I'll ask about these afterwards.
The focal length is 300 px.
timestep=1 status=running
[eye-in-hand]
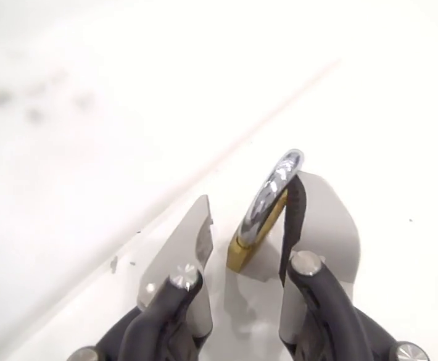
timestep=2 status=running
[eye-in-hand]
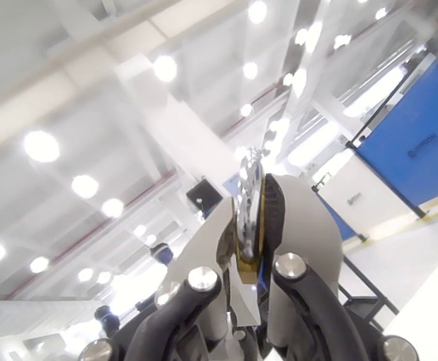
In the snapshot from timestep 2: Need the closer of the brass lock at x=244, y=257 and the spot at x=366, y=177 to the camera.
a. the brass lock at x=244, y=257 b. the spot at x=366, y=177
a

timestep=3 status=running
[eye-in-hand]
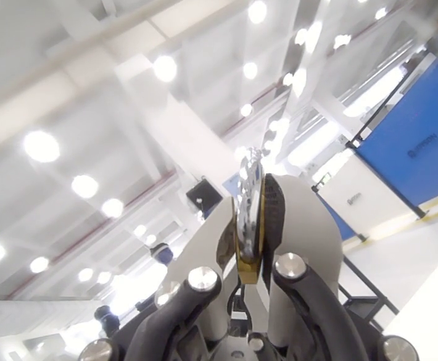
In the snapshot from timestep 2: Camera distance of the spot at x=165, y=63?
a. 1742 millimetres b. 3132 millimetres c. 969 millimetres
b

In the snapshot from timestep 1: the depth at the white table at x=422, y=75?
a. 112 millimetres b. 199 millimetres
b

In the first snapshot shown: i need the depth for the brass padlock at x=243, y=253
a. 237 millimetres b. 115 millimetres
b

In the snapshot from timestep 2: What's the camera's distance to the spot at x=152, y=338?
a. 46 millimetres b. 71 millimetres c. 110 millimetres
b

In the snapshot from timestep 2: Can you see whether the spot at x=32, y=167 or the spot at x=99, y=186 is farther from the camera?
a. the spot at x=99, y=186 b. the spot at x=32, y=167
a

